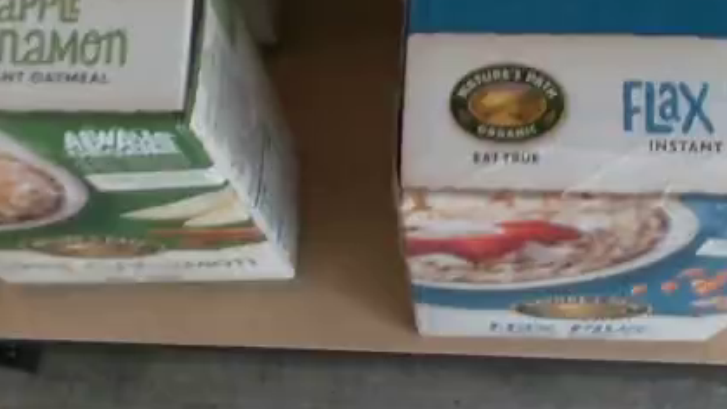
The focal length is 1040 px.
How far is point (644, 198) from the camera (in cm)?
26.2
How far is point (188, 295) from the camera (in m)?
0.46
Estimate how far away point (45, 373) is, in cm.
54.3
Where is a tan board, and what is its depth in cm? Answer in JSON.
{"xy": [335, 64], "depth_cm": 48.2}
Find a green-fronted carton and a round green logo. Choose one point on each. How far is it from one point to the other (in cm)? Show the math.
Green-fronted carton: pixel (70, 122), depth ~ 27.0 cm
Round green logo: pixel (505, 101), depth ~ 26.7 cm
Offset in the image plane ~ 11.2 cm
Depth offset = 27.0 - 26.7 = 0.3 cm
Straight-line distance = sqrt(offset in the image plane**2 + depth offset**2) = sqrt(11.2**2 + 0.3**2) = 11.2 cm
